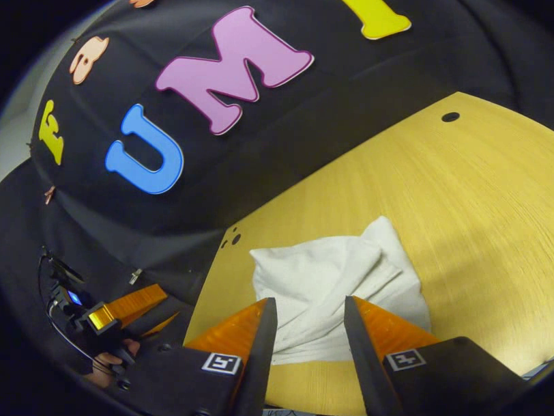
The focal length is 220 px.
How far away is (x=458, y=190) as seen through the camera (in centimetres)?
29.0

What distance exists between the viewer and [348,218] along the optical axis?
1.541 feet

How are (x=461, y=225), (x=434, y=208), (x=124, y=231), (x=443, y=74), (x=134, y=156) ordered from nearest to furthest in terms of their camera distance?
1. (x=461, y=225)
2. (x=434, y=208)
3. (x=443, y=74)
4. (x=134, y=156)
5. (x=124, y=231)

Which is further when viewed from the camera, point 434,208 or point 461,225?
point 434,208

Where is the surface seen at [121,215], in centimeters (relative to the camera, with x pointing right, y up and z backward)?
(-70.5, -3.8, -80.4)

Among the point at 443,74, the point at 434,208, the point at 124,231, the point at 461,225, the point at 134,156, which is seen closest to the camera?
the point at 461,225

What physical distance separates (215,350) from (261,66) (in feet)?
1.97

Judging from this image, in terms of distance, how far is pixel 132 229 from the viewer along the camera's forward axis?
2.744 feet

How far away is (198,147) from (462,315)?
30.16 inches

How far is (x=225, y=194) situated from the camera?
79.8cm

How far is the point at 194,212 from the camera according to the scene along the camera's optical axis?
86.0cm

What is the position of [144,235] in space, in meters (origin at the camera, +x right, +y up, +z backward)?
(-0.612, -0.139, -0.863)

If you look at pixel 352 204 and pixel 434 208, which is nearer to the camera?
pixel 434 208

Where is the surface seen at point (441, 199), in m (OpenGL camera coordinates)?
(0.290, 0.018, -0.310)

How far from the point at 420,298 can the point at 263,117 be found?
59.7 cm

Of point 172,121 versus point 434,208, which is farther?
point 172,121

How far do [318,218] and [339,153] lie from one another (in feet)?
0.92

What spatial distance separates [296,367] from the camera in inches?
10.85

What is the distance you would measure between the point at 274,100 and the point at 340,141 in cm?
25.4

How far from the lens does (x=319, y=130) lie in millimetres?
607

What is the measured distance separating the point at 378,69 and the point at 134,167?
0.87 m

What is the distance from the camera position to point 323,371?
242 millimetres

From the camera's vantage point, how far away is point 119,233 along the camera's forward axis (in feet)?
2.68
